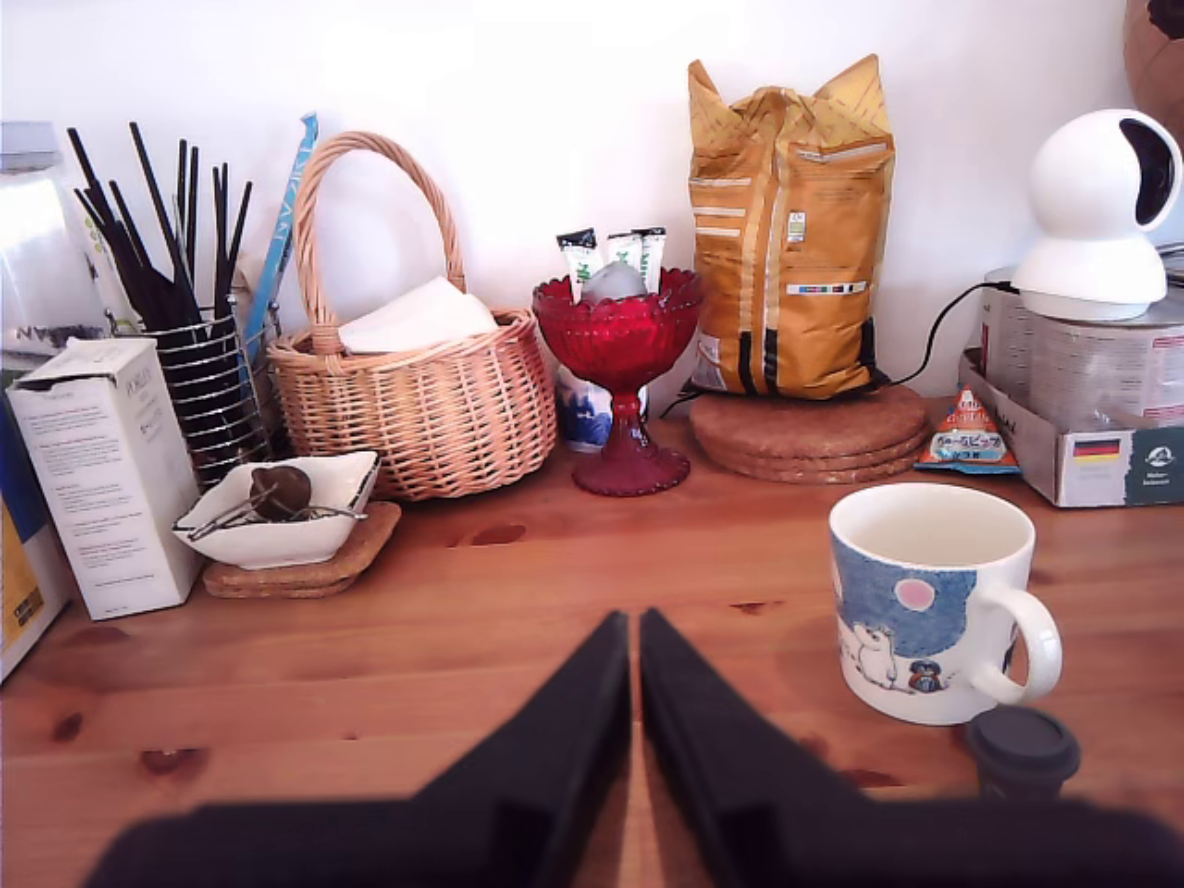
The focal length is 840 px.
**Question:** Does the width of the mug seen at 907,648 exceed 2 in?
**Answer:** Yep

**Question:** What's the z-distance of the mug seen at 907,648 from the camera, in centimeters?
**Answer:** About 35.0 cm from the camera.

